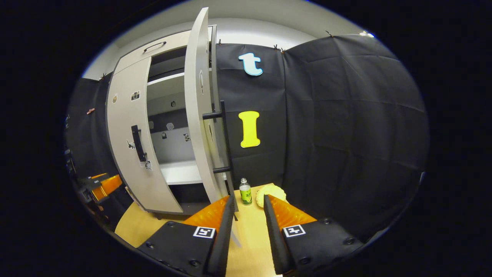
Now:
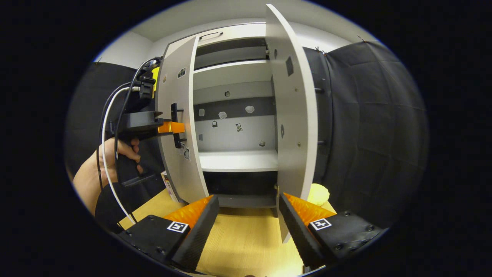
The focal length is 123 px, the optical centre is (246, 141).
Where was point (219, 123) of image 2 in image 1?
[168, 135]
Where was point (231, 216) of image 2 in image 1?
hidden
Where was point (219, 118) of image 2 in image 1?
[167, 130]
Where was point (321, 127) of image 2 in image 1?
[272, 127]
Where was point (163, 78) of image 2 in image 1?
[113, 97]
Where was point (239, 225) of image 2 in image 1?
hidden
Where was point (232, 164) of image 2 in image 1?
[181, 176]
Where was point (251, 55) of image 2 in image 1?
hidden
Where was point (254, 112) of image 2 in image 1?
hidden
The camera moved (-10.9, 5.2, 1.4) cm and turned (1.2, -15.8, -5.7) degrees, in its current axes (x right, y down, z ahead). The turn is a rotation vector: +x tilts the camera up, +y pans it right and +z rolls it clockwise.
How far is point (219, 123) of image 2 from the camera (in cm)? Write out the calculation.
In image 1: (168, 135)
Lens distortion: too large to triangulate
Depth ≈ 74.7 cm
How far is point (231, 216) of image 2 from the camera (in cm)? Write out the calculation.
In image 1: hidden, so can't triangulate
Depth ≈ 56.0 cm
